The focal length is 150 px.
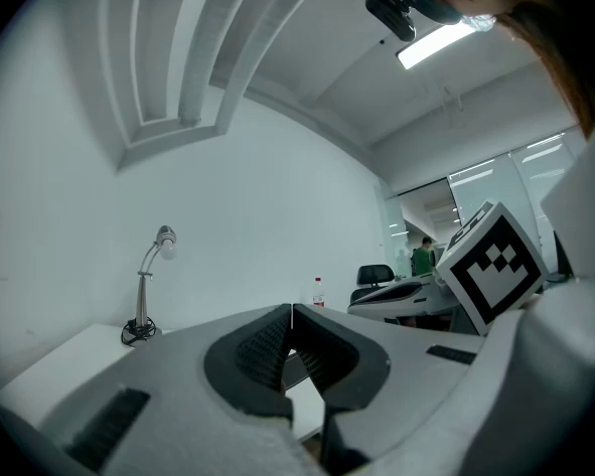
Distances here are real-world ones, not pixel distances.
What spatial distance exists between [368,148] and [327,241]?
8.619 ft

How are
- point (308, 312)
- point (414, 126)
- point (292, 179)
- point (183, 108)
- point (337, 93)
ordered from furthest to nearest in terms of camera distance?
1. point (414, 126)
2. point (337, 93)
3. point (292, 179)
4. point (183, 108)
5. point (308, 312)

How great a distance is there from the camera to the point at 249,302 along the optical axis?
741 millimetres

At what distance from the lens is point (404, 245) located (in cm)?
222.0

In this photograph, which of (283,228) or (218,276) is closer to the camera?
(218,276)

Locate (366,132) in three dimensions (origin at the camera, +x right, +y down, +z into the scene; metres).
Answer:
(1.385, -2.052, 2.458)

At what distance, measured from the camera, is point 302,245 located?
39.96 inches

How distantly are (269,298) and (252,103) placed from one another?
1.539 metres

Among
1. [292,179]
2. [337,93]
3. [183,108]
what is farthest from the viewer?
[337,93]

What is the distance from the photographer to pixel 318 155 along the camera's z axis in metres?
1.349

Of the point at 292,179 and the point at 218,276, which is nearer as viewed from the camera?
the point at 218,276

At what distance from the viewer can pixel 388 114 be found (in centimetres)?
201.0

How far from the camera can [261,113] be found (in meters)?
1.040

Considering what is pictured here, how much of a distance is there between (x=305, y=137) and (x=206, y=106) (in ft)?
2.977

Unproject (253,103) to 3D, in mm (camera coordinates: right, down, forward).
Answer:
(-376, -1176, 1013)

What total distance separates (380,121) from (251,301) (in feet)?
11.077

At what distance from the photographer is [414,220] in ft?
11.986

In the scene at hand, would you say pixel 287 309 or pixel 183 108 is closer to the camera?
pixel 287 309

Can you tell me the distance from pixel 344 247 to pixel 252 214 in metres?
0.829

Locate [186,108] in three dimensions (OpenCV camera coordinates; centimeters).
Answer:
(-62.5, -73.6, 56.6)

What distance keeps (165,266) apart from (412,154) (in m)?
3.579

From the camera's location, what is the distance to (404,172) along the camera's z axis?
7.641 feet

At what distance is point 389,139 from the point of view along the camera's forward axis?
8.135ft
